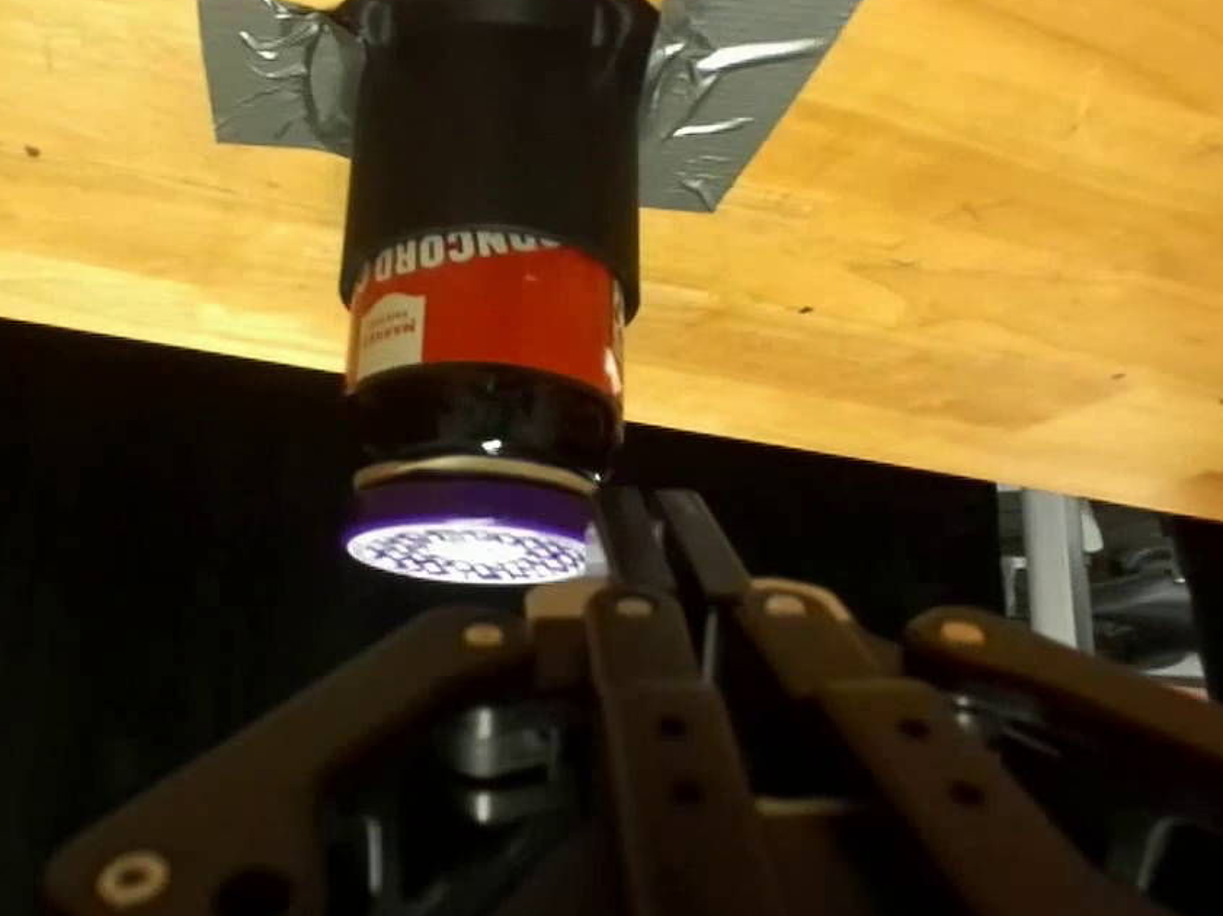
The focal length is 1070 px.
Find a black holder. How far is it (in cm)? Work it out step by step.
Location: (506, 39)
Edge pixels: (355, 123), (638, 139)
Apparent size = √((638 − 355)² + (139 − 123)²) = 283 px
True size ≈ 7.6 cm
Depth = focal length × true size / apparent size = 1070 × 7.6 / 283 = 28.7 cm
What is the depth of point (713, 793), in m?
0.09
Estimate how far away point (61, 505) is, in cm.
69.0
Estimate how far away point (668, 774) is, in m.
0.09
